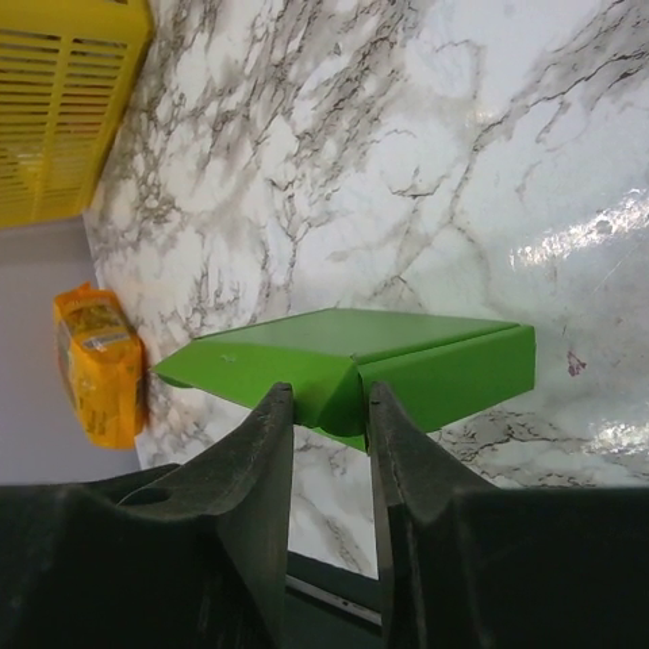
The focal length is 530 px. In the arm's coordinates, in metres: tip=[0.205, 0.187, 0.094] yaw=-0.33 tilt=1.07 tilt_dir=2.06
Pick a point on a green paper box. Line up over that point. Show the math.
Green paper box: pixel (450, 368)
Going straight down, the gripper lands at: (334, 397)
Offset right in the image ≈ 0.006 m
Offset up in the image ≈ 0.002 m
Image right, in the arm's axes = (cos(yaw), sin(yaw)) = (cos(-0.33), sin(-0.33)) = (0.946, -0.324)
Image up, in the arm's axes = (-sin(yaw), cos(yaw)) = (0.324, 0.946)
Move = offset right × image right + offset up × image up = 0.006 × (0.946, -0.324) + 0.002 × (0.324, 0.946) = (0.006, 0.000) m
Goal = tip + move = (0.205, 0.187) + (0.006, 0.000) = (0.211, 0.187) m
Distance to move = √(0.006² + 0.000²) = 0.006 m
Lined up before the move (within 0.02 m)? 0.006 < 0.02, so yes
